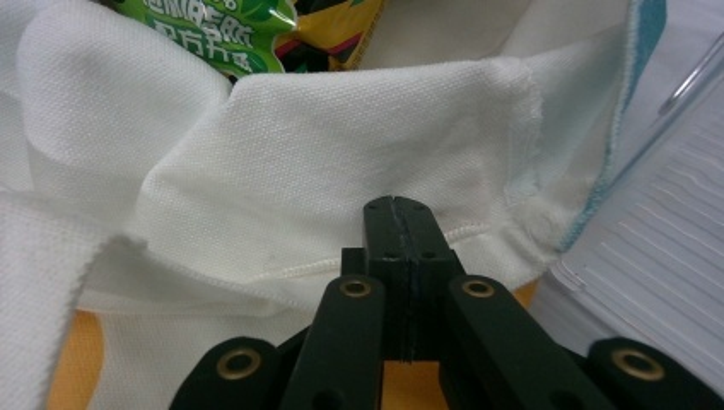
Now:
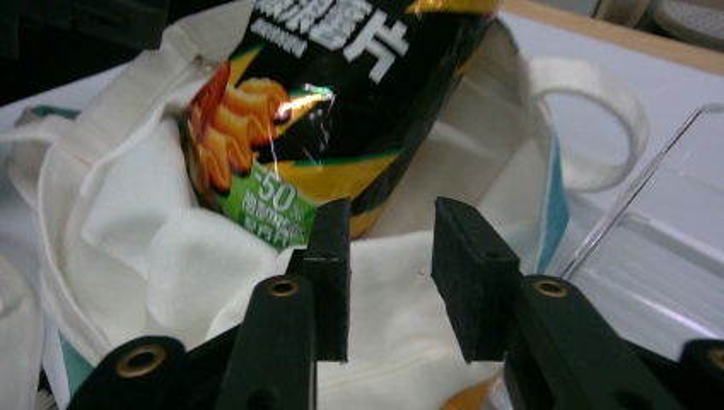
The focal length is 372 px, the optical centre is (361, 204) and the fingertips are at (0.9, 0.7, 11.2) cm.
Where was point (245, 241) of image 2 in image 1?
[169, 58]
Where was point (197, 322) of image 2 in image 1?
[118, 181]
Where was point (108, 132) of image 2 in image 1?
out of view
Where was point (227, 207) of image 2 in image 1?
[126, 7]
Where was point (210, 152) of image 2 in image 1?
out of view
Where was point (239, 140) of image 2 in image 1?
out of view
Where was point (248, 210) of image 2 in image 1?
[154, 8]
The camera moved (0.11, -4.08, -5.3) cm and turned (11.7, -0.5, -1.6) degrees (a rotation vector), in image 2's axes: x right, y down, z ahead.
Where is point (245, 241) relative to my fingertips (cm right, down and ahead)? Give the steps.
Match in image 1: (169, 58)
Lens distortion: small
With the camera's turn undone = (169, 58) rotated by (-11.7, 0.5, 1.6) degrees = (187, 136)
Disparity in y = 136 − 241 = -105 px
Pixels from centre = 136 − 204 = -68 px
Depth = (focal length × move down − pixels from centre × move ahead) ÷ disparity = (372 × (-4.08) − (-68) × (-5.3)) ÷ (-105) = (-1517.76 − 360.4) ÷ (-105) = -1878.16 ÷ (-105) = 17.9 cm
Right of the camera = (x − centre x) × depth ÷ focal length = (245 − 361) × 17.9 ÷ 372 = -5.6 cm
Down from the camera = (y − centre y) × depth ÷ focal length = (241 − 204) × 17.9 ÷ 372 = 1.8 cm
From the fingertips = (right, down, depth) − fingertips = (-5.6, 1.8, 17.9) − (0.9, 0.7, 11.2) = (-6.5, 1.1, 6.7) cm
Is that point where the fingertips would close? no
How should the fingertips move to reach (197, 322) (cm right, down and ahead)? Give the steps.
Match in image 1: (118, 181)
Lens distortion: small
With the camera's turn undone = (118, 181) rotated by (-11.7, 0.5, 1.6) degrees = (121, 250)
Disparity in x = 121 − 197 = -76 px
Pixels from centre = 121 − 361 = -240 px
Depth = (focal length × move right − pixels from centre × move ahead) ÷ disparity = (372 × 0.11 − (-240) × (-5.3)) ÷ (-76) = (40.92 − 1272) ÷ (-76) = -1231.08 ÷ (-76) = 16.2 cm
Right of the camera = (x − centre x) × depth ÷ focal length = (197 − 361) × 16.2 ÷ 372 = -7.1 cm
Down from the camera = (y − centre y) × depth ÷ focal length = (322 − 204) × 16.2 ÷ 372 = 5.1 cm
From the fingertips = (right, down, depth) − fingertips = (-7.1, 5.1, 16.2) − (0.9, 0.7, 11.2) = (-8.0, 4.4, 5.0) cm
Is that point where the fingertips would close? no
